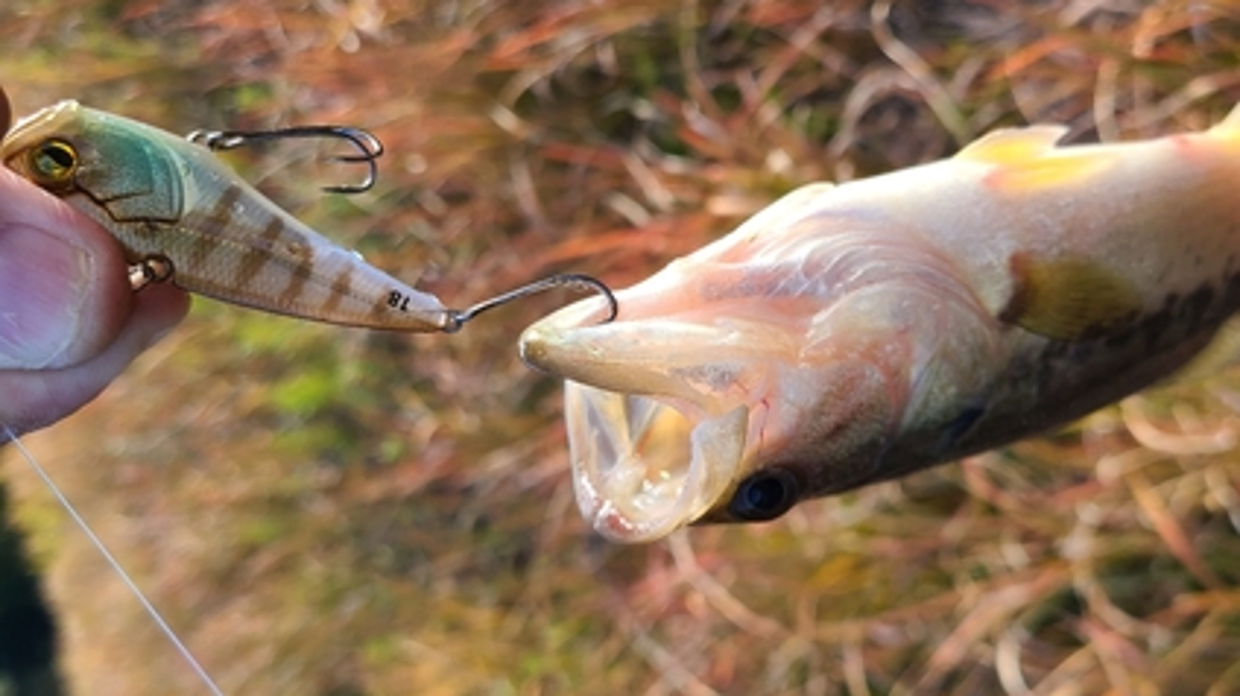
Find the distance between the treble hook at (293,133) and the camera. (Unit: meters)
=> Roughly 0.192 m
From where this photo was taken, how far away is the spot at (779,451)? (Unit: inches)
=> Roughly 8.2 in
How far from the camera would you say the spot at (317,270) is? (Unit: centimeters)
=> Roughly 19.0 cm
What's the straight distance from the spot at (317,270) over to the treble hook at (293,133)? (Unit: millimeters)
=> Roughly 16 mm
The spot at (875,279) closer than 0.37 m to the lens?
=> Yes
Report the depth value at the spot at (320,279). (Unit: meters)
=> Roughly 0.189 m
